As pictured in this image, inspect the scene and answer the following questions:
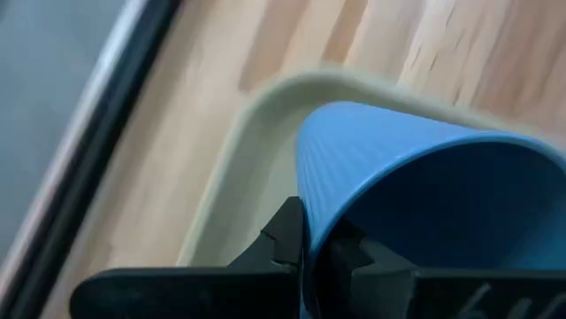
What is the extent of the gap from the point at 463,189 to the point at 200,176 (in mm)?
197

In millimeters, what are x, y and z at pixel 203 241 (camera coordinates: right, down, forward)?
(-63, 62, 221)

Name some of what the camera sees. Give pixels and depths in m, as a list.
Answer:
- small ribbed blue cup (416,204): 0.136 m

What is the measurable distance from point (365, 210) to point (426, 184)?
0.104ft

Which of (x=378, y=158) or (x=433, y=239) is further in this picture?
(x=433, y=239)

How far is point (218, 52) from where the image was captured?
9.96 inches

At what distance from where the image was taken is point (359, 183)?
0.230ft

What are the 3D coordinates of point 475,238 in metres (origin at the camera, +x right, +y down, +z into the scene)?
(0.077, 0.031, 0.115)

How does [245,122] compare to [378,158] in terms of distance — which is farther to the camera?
[245,122]

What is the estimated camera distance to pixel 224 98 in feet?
0.817

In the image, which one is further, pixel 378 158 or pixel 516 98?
pixel 516 98

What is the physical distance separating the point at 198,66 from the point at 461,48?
0.218 m

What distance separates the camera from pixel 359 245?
0.227ft

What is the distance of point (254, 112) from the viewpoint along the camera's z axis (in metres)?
0.226

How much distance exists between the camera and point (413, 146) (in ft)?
0.232

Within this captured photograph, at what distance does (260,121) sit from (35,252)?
0.274m

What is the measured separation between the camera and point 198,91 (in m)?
0.255

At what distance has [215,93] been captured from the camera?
0.824 feet
